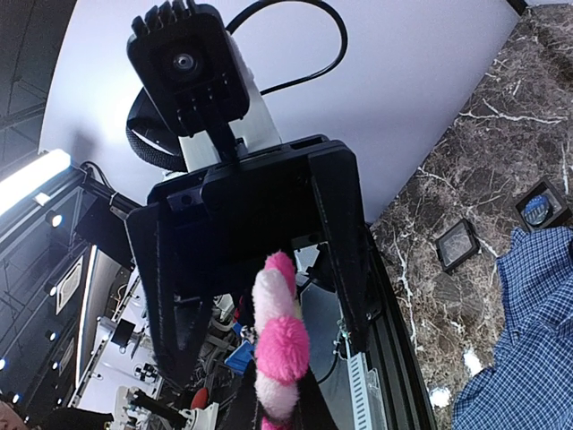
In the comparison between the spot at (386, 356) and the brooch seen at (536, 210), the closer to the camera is the brooch seen at (536, 210).
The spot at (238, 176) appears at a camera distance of 14.0 centimetres.
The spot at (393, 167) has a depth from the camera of 69.7 centimetres.
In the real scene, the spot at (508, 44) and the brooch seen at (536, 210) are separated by 44.8 centimetres, point to point.
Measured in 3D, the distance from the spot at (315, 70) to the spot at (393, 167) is 29.3 centimetres.
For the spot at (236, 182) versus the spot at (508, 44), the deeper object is the spot at (508, 44).
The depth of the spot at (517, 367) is 20.4 centimetres.
